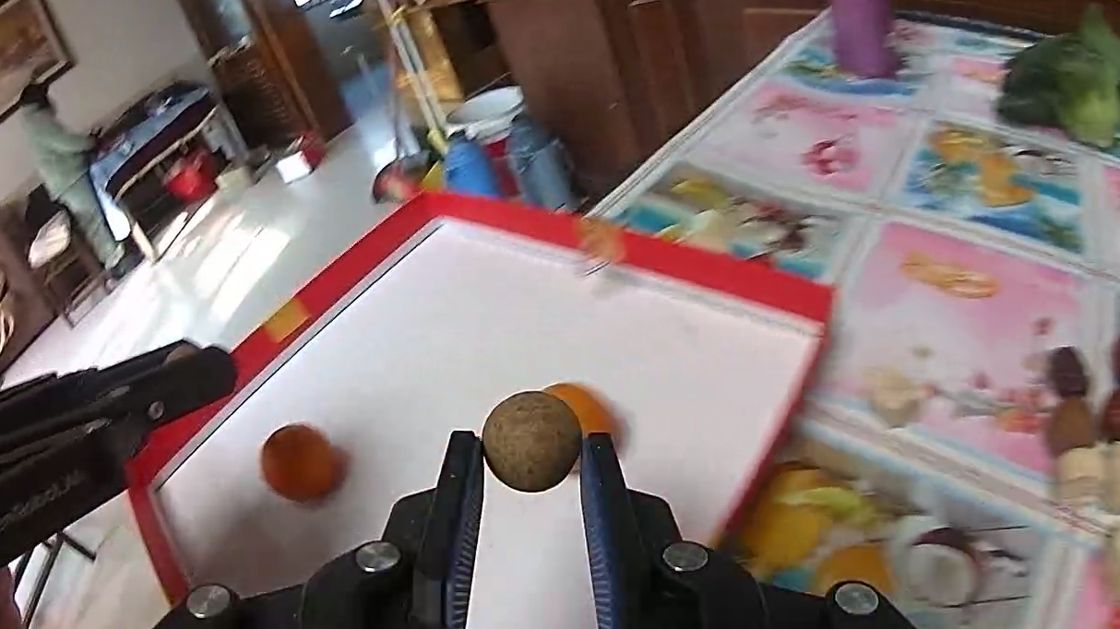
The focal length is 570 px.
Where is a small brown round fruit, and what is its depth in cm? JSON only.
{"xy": [529, 436], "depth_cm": 11.4}
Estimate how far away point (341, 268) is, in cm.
33.0
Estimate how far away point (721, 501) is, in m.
0.185
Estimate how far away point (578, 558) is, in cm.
18.4
